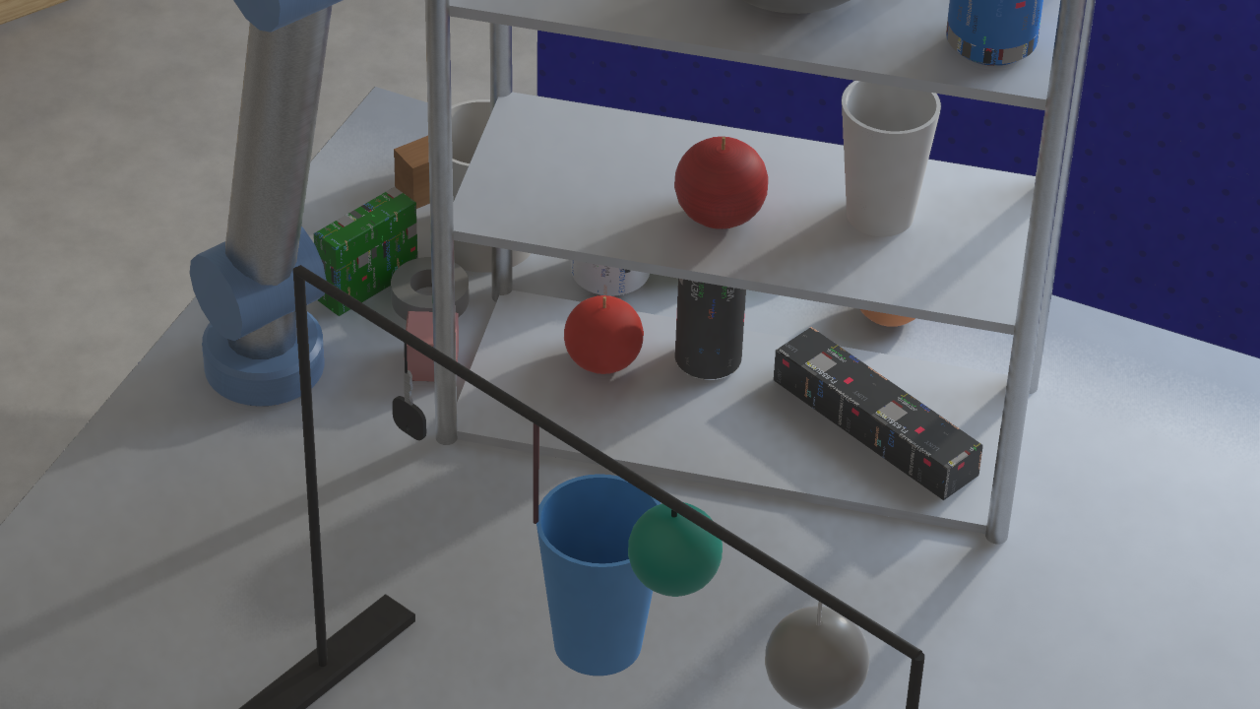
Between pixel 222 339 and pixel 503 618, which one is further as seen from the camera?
pixel 222 339

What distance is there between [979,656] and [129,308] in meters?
1.672

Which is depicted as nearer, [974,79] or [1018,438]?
[974,79]

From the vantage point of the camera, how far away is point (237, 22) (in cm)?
416.5

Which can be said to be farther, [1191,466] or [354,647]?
[1191,466]

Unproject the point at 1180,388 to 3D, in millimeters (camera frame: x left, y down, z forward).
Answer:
(-437, 27, 2546)

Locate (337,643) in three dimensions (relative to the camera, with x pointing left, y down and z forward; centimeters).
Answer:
(21.1, 20.8, 230.8)

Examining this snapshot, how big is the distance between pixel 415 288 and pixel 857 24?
553mm

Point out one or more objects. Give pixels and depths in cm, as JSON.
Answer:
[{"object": "ball", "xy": [816, 659], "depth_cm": 185.2}, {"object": "box", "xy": [367, 246], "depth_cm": 256.5}]

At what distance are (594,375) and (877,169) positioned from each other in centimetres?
34.3

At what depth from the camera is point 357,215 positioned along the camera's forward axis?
256.7 centimetres

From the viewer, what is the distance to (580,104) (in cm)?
245.4

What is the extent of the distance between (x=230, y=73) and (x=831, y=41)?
79.27 inches

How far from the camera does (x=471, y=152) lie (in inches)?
104.34

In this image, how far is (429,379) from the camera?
252.9 cm

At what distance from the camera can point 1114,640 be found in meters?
2.345

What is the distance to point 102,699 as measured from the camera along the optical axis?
89.76 inches

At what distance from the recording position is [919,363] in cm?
254.7
